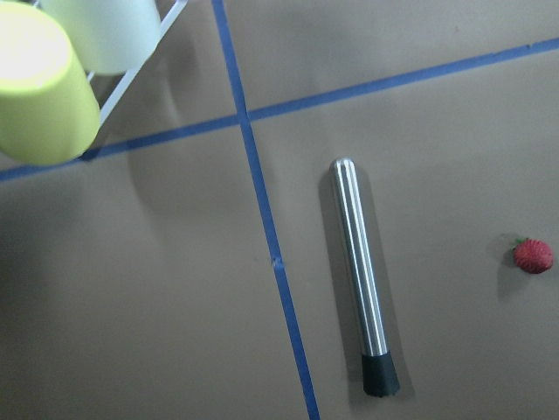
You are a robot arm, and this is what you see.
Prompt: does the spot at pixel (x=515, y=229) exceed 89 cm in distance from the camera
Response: No

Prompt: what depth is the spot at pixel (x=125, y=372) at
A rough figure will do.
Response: 38 cm

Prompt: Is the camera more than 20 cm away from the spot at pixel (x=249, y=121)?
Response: Yes

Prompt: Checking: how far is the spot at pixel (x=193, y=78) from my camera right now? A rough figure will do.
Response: 37 cm

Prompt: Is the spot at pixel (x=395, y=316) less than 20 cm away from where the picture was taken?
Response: No

